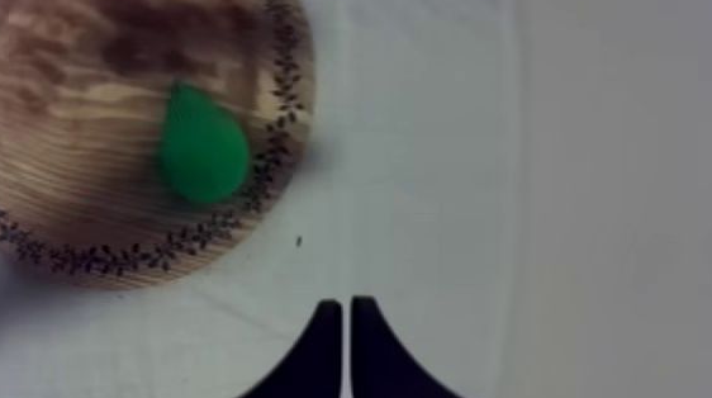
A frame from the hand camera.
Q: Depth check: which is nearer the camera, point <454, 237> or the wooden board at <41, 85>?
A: Closer: the wooden board at <41, 85>
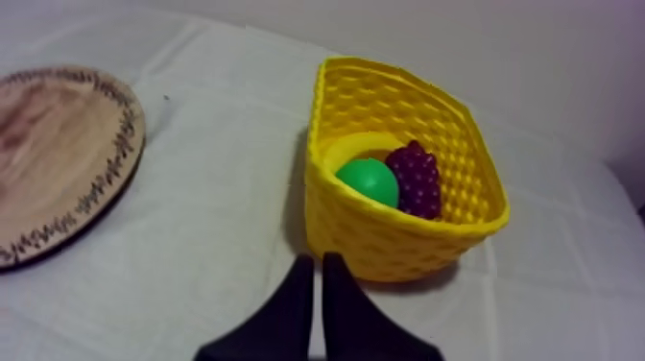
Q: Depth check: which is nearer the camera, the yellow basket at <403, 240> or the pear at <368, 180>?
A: Closer: the yellow basket
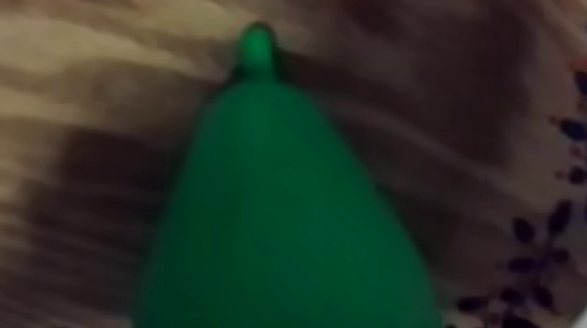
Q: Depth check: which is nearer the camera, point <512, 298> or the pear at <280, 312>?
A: Closer: the pear at <280, 312>
